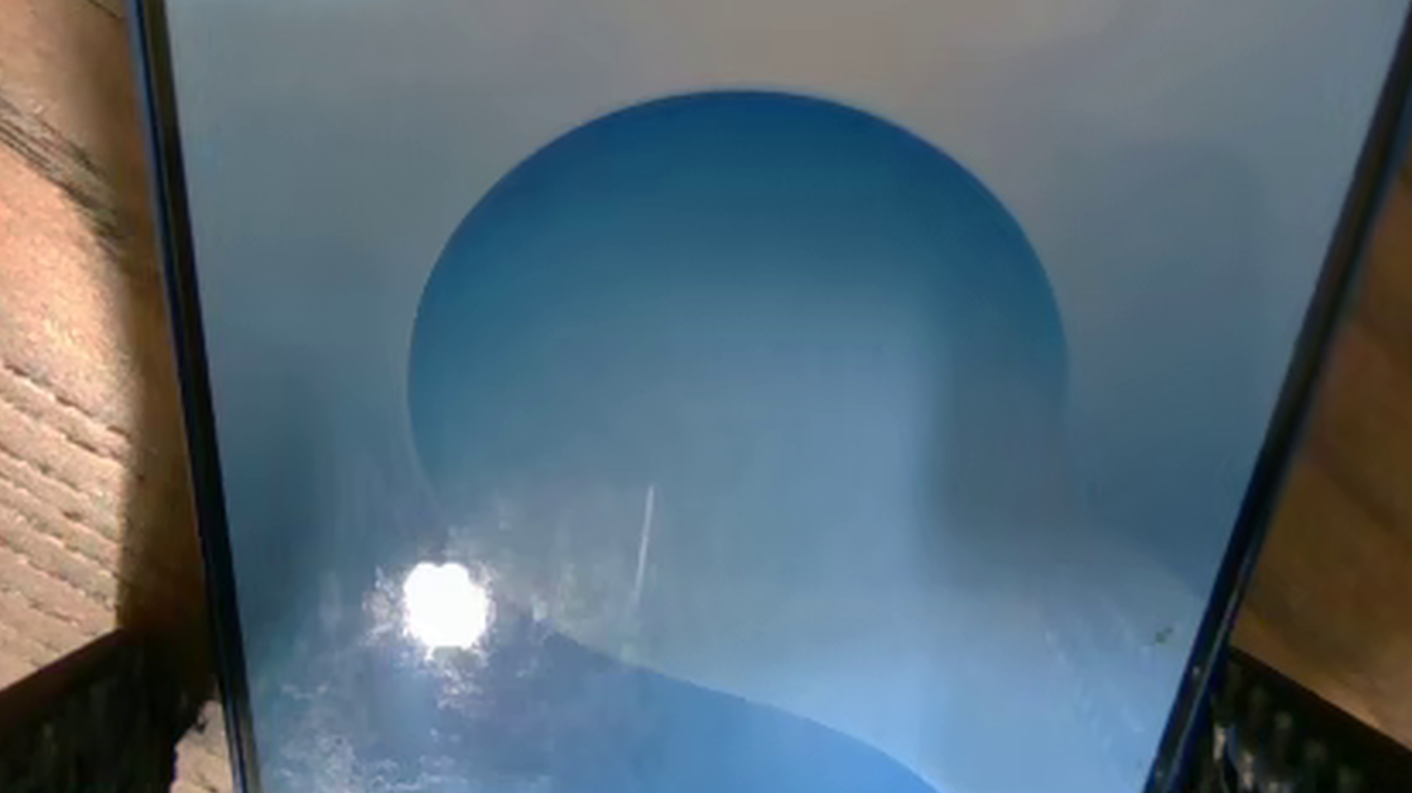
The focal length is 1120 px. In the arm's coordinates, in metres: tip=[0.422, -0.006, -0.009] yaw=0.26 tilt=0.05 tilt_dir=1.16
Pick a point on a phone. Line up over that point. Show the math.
Phone: pixel (788, 49)
Spot straight below the gripper: (661, 698)
Gap right in the image ≈ 0.007 m
Gap up in the image ≈ 0.057 m
Image right, in the arm's axes = (cos(yaw), sin(yaw)) = (cos(0.26), sin(0.26)) = (0.966, 0.257)
Image up, in the arm's axes = (-sin(yaw), cos(yaw)) = (-0.257, 0.966)
Move = gap right × image right + gap up × image up = 0.007 × (0.966, 0.257) + 0.057 × (-0.257, 0.966) = (-0.008, 0.057) m
New position = tip + move = (0.422, -0.006) + (-0.008, 0.057) = (0.414, 0.051) m
Length of the move = √((-0.008)² + 0.057²) = 0.058 m
Lined up before the move (within 0.02 m)? 0.058 ≥ 0.02, so no
